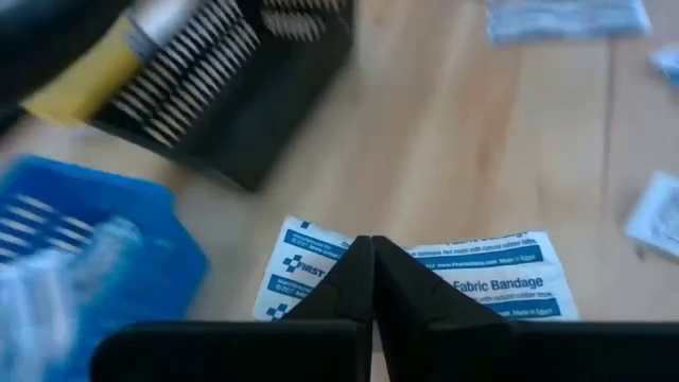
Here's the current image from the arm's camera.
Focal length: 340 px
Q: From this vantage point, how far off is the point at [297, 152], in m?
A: 0.223 m
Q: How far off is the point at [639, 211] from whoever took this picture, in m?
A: 0.153 m
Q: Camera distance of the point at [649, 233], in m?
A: 0.148 m
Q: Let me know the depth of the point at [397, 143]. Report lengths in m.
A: 0.207 m
